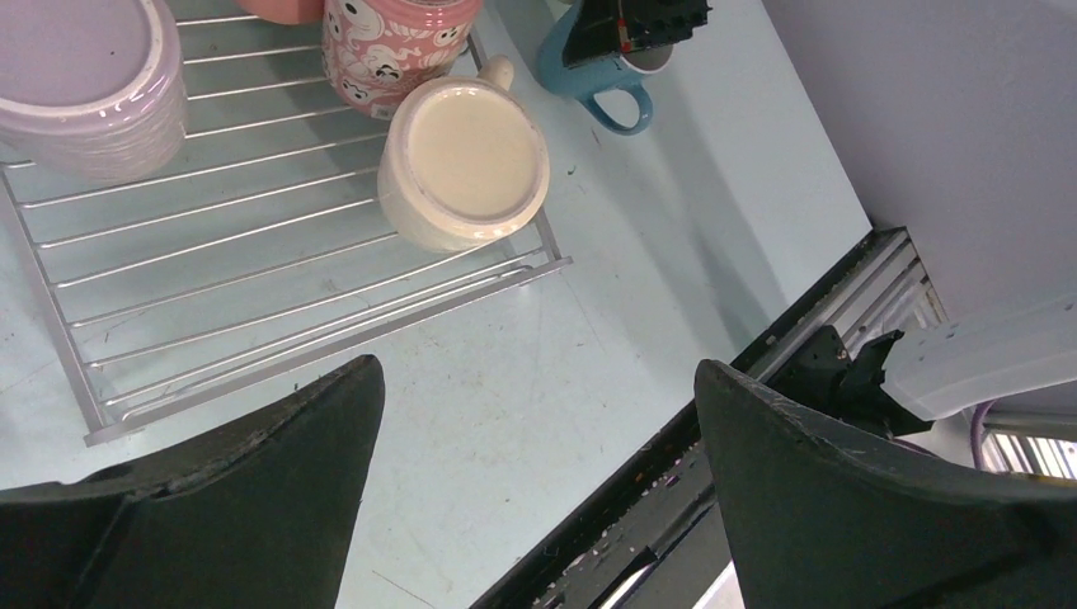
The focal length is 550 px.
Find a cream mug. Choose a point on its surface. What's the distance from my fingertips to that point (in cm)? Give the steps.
Where the fingertips would meet: pixel (535, 371), depth: about 14.9 cm
Cream mug: pixel (465, 159), depth: about 32.7 cm
Ahead = object depth - fingertip depth = 32.7 - 14.9 = 17.8 cm
Right of the fingertips: about -4.4 cm
Down from the fingertips: about -10.6 cm
Straight-line distance = sqrt(ahead^2 + right^2 + down^2) = sqrt(17.8^2 + (-4.4)^2 + (-10.6)^2) = 21.2 cm
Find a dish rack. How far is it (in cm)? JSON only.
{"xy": [219, 272], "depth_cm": 37.6}
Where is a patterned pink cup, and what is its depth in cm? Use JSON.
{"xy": [394, 41], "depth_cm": 30.6}
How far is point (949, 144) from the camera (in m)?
0.633
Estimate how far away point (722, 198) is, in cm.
59.2
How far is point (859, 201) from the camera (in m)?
0.701
